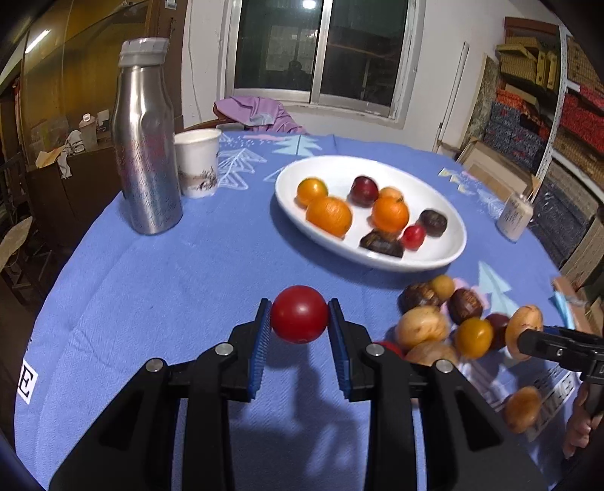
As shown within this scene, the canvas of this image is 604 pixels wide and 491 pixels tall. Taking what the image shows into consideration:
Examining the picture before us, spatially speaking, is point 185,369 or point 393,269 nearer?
point 185,369

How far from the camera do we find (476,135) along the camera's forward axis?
118.0 cm

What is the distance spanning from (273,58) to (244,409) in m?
1.60

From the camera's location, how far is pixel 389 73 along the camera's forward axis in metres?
1.11

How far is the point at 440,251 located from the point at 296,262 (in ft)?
0.57

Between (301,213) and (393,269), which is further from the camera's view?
(301,213)

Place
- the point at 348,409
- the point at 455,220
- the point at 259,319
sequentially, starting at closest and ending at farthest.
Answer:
the point at 259,319 → the point at 348,409 → the point at 455,220

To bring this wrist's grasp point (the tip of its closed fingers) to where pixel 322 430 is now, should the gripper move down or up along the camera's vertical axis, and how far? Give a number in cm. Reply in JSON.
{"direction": "down", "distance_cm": 8.2}

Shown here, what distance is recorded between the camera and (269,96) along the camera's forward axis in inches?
48.27

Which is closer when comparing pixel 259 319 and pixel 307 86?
pixel 259 319

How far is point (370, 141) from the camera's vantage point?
51.70 inches

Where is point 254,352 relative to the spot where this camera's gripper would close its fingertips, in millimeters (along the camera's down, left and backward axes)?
(4, 16, 51)

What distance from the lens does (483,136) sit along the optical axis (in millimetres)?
1163

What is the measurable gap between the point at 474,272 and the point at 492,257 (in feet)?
0.27

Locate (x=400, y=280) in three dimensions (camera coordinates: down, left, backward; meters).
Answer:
(0.033, -0.105, -0.222)

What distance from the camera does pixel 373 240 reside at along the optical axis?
0.690 feet

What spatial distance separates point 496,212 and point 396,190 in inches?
14.28

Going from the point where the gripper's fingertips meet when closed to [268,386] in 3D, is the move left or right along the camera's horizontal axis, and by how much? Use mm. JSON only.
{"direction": "left", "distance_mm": 20}

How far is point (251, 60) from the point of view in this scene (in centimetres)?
107.1

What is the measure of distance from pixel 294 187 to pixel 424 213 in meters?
0.18

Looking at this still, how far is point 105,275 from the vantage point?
172mm

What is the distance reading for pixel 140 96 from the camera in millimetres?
141

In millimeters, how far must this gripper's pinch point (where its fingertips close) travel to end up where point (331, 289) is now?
81

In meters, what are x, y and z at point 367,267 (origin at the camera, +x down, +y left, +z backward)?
(0.020, -0.071, -0.230)

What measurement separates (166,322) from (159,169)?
0.15 metres

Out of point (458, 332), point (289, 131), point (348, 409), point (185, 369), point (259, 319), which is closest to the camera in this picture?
point (185, 369)

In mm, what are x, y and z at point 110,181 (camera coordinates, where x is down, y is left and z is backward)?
(-306, 862, -769)
